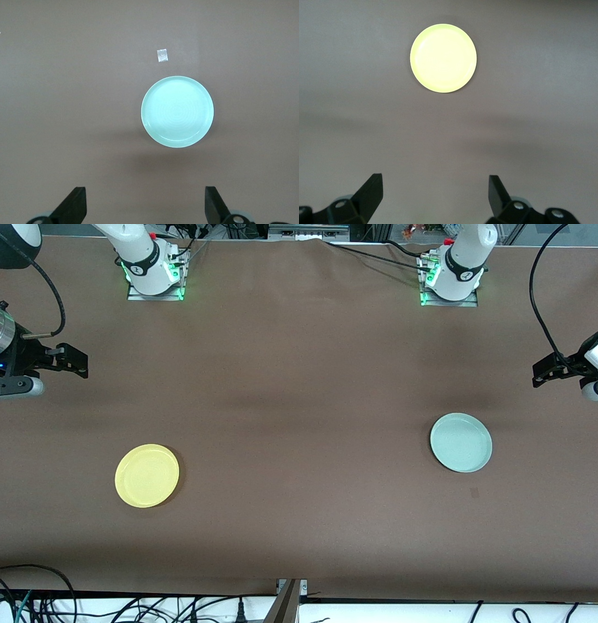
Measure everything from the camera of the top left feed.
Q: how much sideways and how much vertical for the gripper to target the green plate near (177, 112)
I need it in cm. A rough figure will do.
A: 6 centimetres right and 4 centimetres up.
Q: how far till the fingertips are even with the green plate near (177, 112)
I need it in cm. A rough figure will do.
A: 36 centimetres.
